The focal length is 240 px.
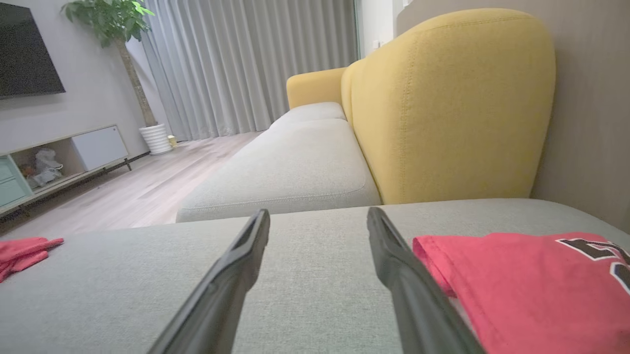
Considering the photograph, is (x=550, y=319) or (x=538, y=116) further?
(x=538, y=116)

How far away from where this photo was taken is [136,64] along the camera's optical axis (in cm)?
320.4

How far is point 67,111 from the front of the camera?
228.4 cm

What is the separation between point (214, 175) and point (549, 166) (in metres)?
0.853

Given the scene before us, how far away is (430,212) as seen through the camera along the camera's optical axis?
0.396m

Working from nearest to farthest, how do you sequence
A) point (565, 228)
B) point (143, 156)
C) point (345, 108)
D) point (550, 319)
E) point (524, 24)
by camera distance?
1. point (550, 319)
2. point (565, 228)
3. point (524, 24)
4. point (345, 108)
5. point (143, 156)

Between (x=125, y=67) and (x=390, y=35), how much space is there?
326.7 centimetres

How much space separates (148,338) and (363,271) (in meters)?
0.234

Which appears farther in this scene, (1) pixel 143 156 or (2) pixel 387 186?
(1) pixel 143 156

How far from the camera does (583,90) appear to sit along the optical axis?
15.45 inches

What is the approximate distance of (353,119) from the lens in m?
1.447

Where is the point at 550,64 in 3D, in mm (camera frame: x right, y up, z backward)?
(420, 236, -410)

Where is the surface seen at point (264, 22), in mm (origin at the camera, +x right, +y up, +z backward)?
(-687, 2365, -3239)

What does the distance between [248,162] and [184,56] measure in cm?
365.7

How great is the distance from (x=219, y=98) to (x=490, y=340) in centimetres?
417.9

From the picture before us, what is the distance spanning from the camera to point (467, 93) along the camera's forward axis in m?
0.433

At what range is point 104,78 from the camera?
8.892 feet

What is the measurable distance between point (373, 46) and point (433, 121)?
2179 millimetres

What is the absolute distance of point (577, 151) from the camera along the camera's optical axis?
1.374 feet

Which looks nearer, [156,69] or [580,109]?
[580,109]

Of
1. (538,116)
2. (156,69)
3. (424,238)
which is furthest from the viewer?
(156,69)

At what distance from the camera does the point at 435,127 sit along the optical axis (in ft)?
1.524

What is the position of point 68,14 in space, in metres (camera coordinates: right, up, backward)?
(-2.513, 1.862, -2.275)
